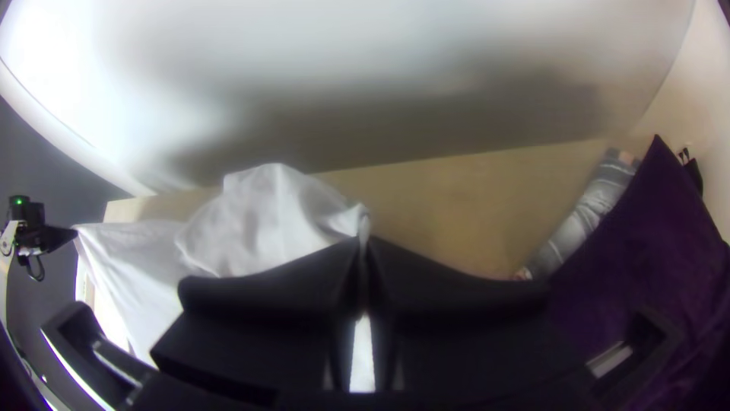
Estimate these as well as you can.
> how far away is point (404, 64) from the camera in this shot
About 36.0 centimetres.
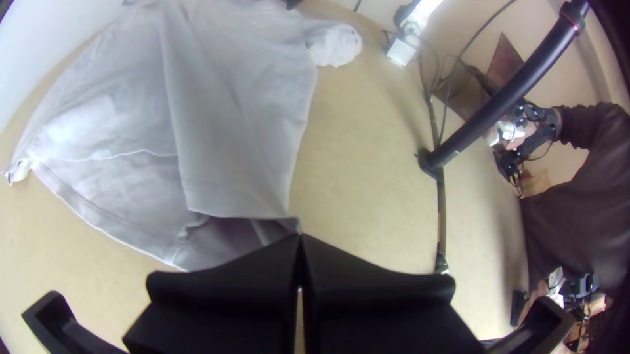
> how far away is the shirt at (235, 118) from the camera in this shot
About 23.5 centimetres.
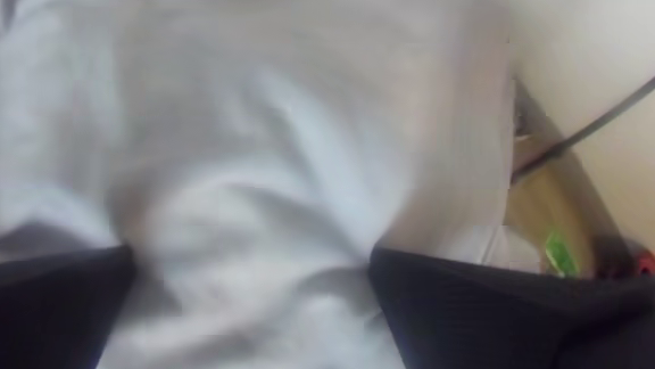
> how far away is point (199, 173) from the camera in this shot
About 11.0 centimetres.
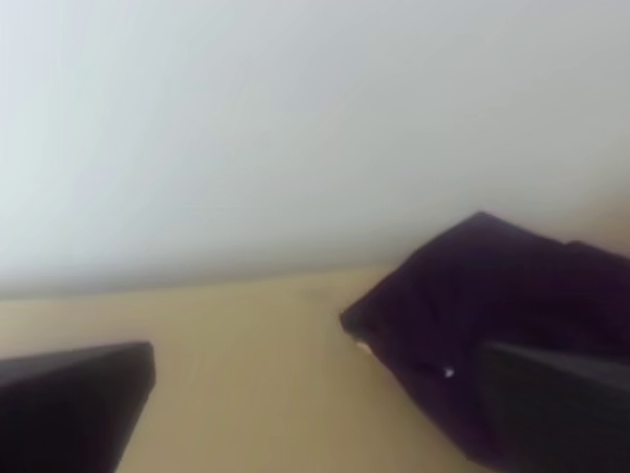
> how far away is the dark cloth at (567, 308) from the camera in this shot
About 33.6 centimetres.
